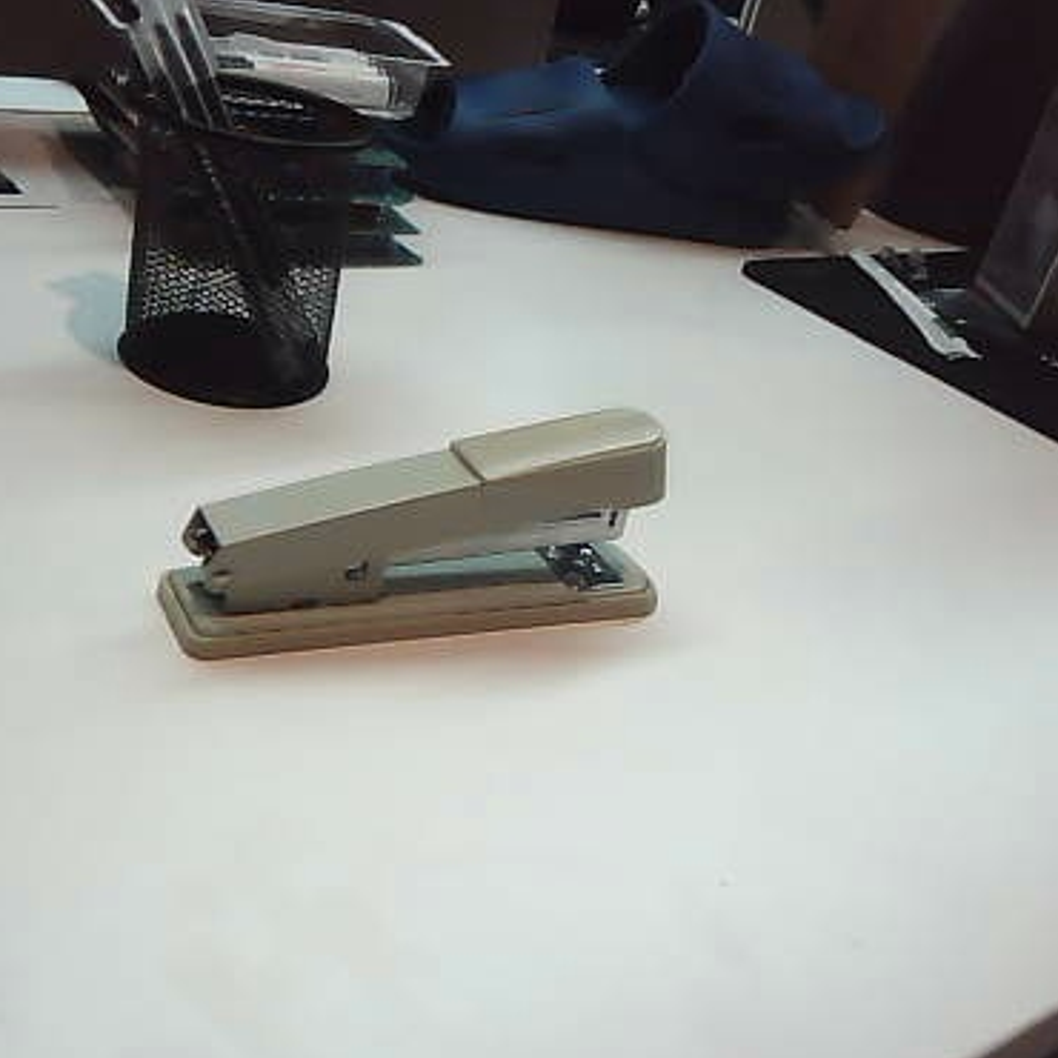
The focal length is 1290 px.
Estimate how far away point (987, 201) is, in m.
0.877
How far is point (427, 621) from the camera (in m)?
0.385
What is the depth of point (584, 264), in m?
0.712
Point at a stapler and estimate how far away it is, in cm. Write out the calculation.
Location: (487, 533)
Opposite edges: (405, 459), (423, 635)
Size in the image = √((423 − 405)² + (635 − 459)²) = 177 px
True size ≈ 5.2 cm
Distance from the camera = focal length × true size / size in the image = 1290 × 5.2 / 177 = 37.9 cm
